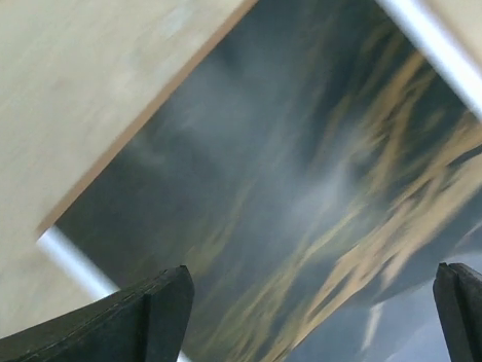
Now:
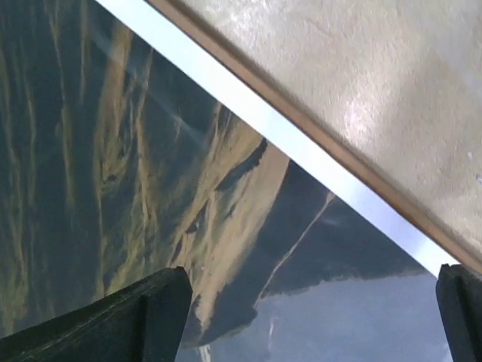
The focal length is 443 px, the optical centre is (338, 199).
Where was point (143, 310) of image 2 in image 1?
on the gripper
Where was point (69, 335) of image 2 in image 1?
on the gripper
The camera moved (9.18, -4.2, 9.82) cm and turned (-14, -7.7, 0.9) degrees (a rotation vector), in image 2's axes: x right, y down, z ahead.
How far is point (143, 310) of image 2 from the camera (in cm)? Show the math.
Match in image 1: it moves with the camera, so can't triangulate
Depth ≈ 11.2 cm
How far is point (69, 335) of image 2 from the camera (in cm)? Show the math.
Match in image 1: it moves with the camera, so can't triangulate
Depth ≈ 8.4 cm
